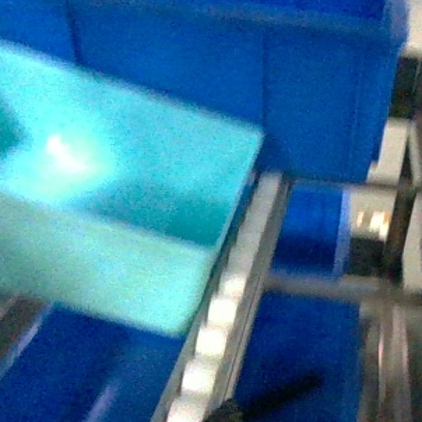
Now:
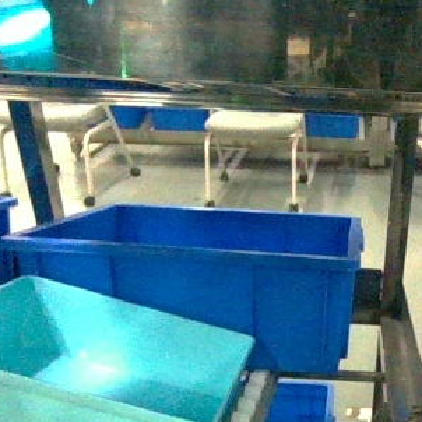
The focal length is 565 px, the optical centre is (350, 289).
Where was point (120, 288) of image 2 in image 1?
[85, 52]
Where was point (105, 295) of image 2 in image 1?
[66, 62]
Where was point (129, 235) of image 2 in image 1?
out of view
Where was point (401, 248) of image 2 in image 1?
out of view
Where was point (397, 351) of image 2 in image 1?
out of view
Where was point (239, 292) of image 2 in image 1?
[244, 69]
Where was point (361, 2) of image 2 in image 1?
out of view
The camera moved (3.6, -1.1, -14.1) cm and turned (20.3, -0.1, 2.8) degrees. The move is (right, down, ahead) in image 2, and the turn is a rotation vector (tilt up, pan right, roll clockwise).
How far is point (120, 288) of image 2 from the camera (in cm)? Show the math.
In image 1: (85, 52)
Lens distortion: small
Corrected for the turn = (85, 52) rotated by (-20.3, 0.1, -2.8) degrees = (100, 277)
Disparity in x = 100 − 120 = -20 px
Pixels from centre = 100 − 350 = -250 px
Depth = (focal length × move right − pixels from centre × move ahead) ÷ disparity = (565 × 3.6 − (-250) × (-14.1)) ÷ (-20) = (2034 − 3525) ÷ (-20) = -1491 ÷ (-20) = 74.5 cm
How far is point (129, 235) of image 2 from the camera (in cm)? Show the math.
In image 1: out of view, so can't triangulate
Depth ≈ 105.5 cm
